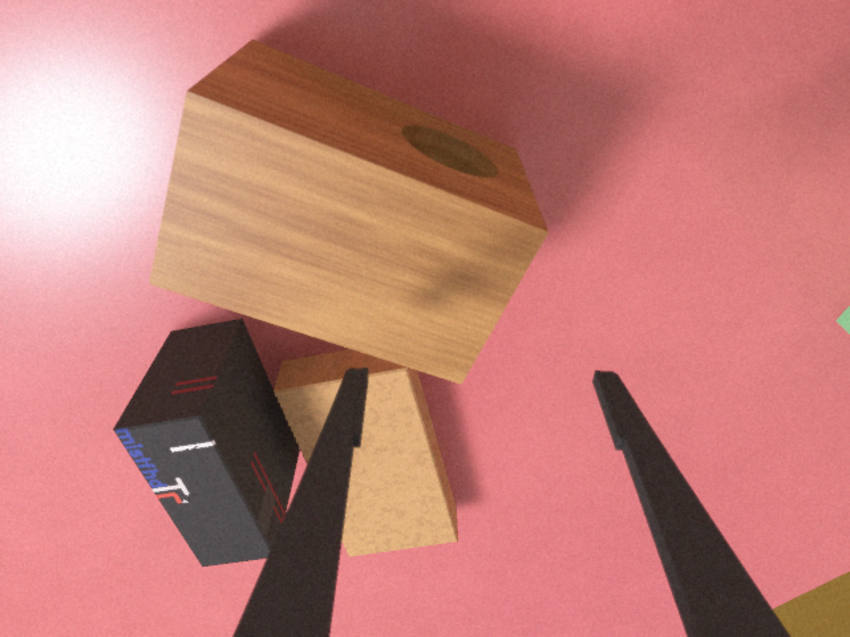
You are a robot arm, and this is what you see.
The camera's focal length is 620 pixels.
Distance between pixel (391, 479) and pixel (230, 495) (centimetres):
8.1 centimetres
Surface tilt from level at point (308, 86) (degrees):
90°
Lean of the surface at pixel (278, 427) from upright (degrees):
0°
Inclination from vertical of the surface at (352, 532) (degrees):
90°
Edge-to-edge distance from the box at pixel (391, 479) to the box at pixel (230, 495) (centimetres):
0.9 centimetres
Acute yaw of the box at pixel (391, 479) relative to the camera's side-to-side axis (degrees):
78°
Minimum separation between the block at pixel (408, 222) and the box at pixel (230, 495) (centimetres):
5.2 centimetres
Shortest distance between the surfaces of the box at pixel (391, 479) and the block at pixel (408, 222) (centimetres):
3.5 centimetres
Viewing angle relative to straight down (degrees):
33°
